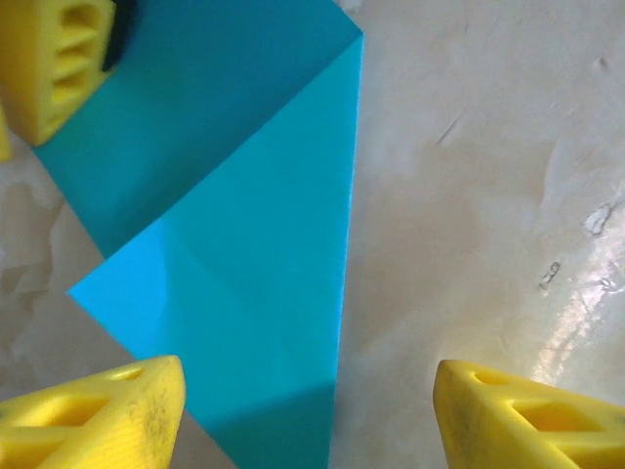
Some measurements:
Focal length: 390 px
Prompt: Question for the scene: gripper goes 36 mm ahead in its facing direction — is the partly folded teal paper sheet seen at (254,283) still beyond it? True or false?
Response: False

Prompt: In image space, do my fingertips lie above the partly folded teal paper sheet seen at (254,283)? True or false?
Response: False

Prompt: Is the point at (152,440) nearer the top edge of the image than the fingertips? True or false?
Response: False

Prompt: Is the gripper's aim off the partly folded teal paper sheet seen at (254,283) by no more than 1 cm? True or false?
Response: False

